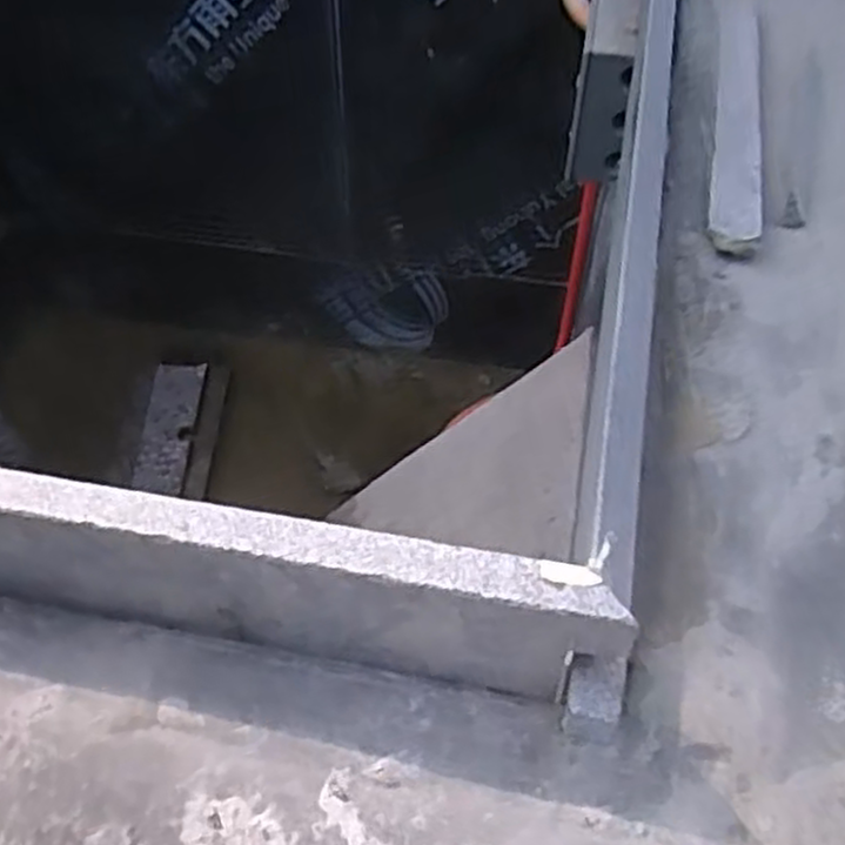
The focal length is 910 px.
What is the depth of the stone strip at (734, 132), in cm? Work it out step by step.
Endpoints: (736, 5), (734, 257)
Real span ~ 15.2 cm
Span in pixels = sqrt((736 - 734)**2 + (257 - 5)**2) = 252 px
Depth = focal length * real span / span in pixels = 910 * 15.2 / 252 = 54.9 cm
